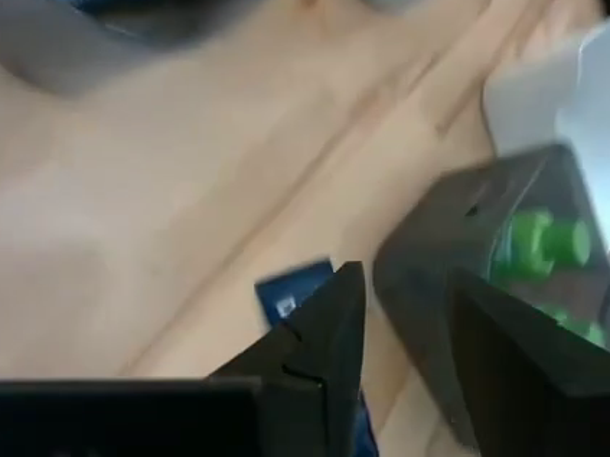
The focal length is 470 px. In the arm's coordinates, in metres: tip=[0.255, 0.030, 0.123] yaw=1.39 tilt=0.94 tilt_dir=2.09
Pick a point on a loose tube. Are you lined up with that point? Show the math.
Loose tube: pixel (290, 291)
Where the gripper would land if lowered vertically: (173, 288)
Gap right in the picture: about 0.059 m
Gap up in the picture: about -0.001 m
Picture right, in the arm's axes = (cos(yaw), sin(yaw)) = (cos(1.39), sin(1.39)) = (0.180, 0.984)
Picture up, in the arm's axes = (-sin(yaw), cos(yaw)) = (-0.984, 0.180)
Move = gap right * picture right + gap up * picture up = 0.059 * (0.180, 0.984) + (-0.001) * (-0.984, 0.180) = (0.012, 0.058) m
Target = tip + move = (0.255, 0.030) + (0.012, 0.058) = (0.267, 0.088) m
Length of the move = sqrt(0.012^2 + 0.058^2) = 0.059 m
Lined up (within 0.02 m)? 0.059 >= 0.02, so no
